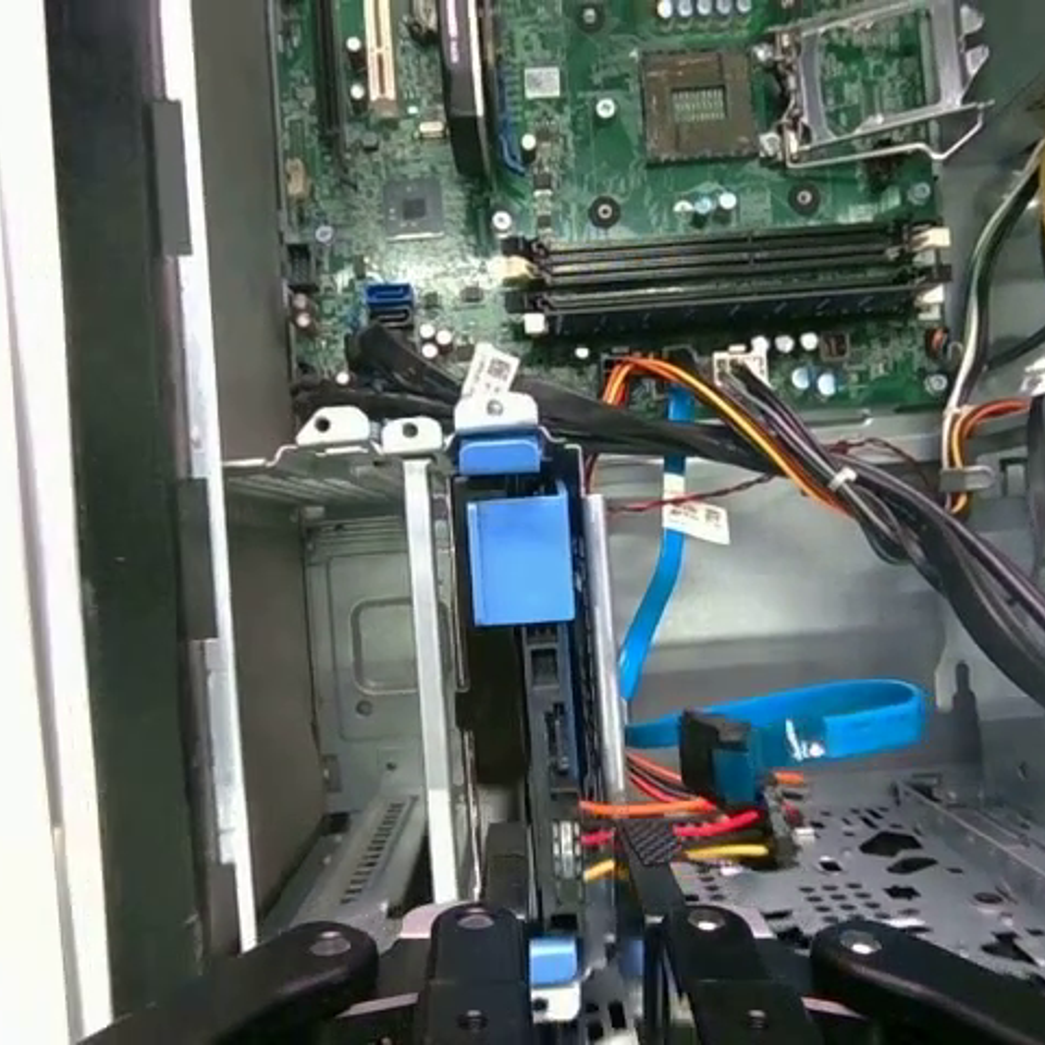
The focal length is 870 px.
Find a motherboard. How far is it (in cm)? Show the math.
Pixel: (560, 183)
Edge pixels: (286, 205), (937, 205)
Size in the image = 937 − 286 = 651 px
Physical size ≈ 24.6 cm
Distance = focal length × physical size ÷ size in the image = 870 × 24.6 ÷ 651 = 32.9 cm
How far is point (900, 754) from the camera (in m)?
0.338
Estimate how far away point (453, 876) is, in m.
0.184
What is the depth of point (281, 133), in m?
0.325
